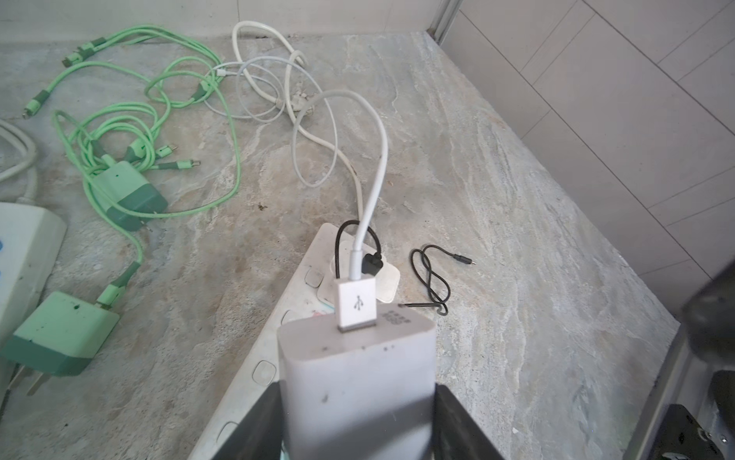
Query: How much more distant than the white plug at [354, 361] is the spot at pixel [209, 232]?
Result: Approximately 184 millimeters
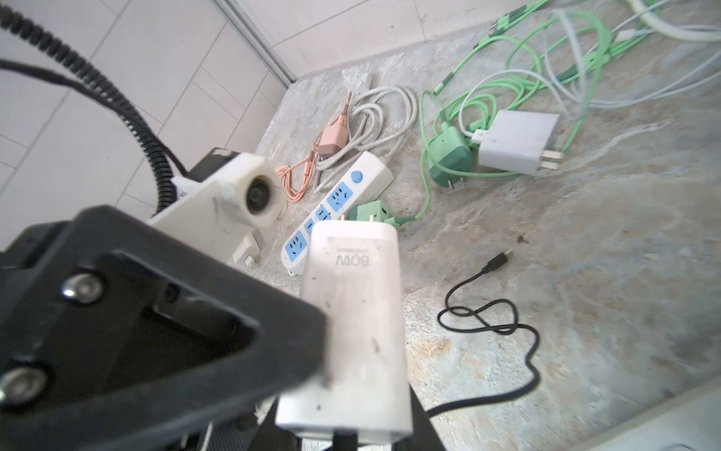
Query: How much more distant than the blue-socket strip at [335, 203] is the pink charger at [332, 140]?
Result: Approximately 60 millimeters
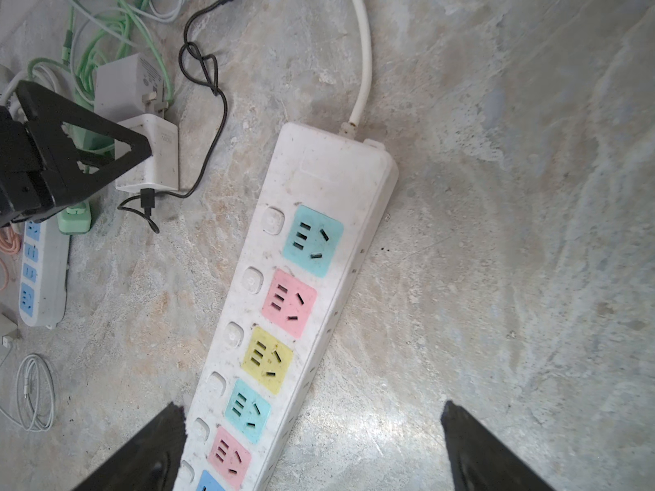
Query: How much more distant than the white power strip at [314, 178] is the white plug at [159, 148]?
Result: Approximately 73 millimeters
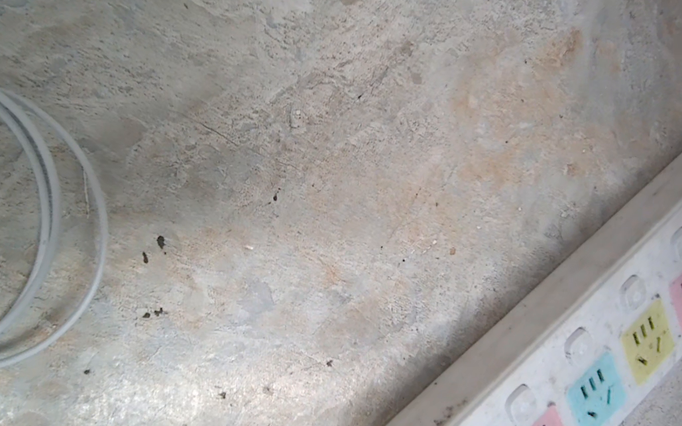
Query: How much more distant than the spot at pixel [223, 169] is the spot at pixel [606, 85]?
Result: Approximately 89 millimeters
